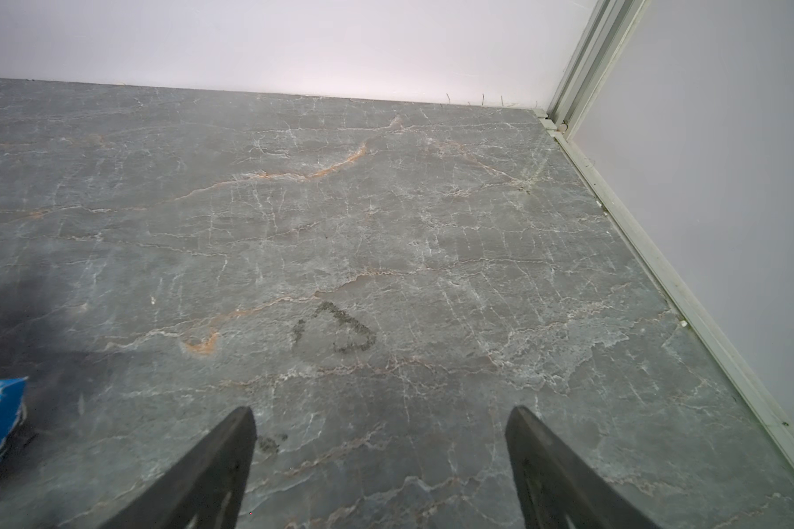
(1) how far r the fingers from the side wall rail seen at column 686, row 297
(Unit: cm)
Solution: 25.8
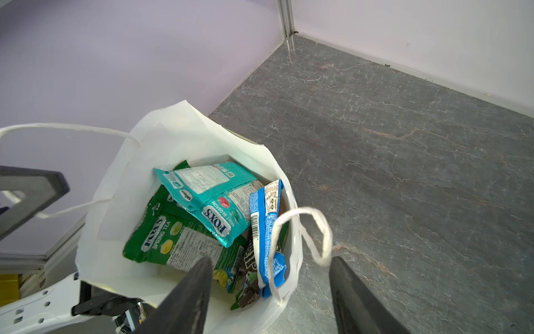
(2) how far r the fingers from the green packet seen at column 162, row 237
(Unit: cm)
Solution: 19.7
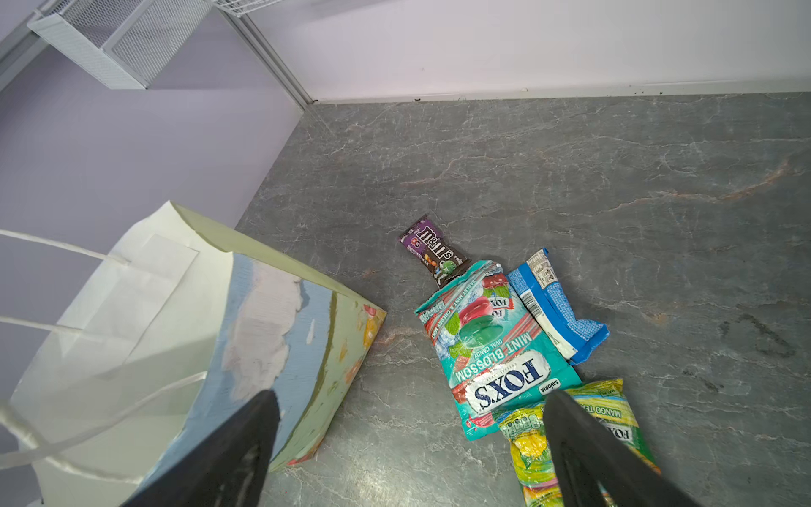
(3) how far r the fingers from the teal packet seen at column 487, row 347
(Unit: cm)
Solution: 25.9
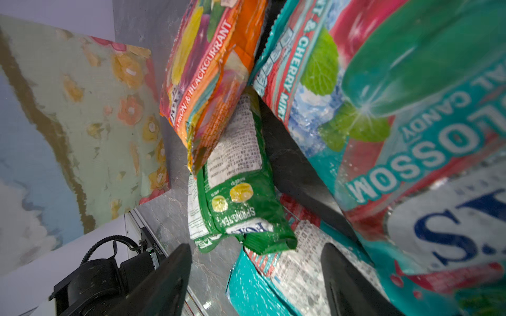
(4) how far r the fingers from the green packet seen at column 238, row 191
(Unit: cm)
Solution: 3.6
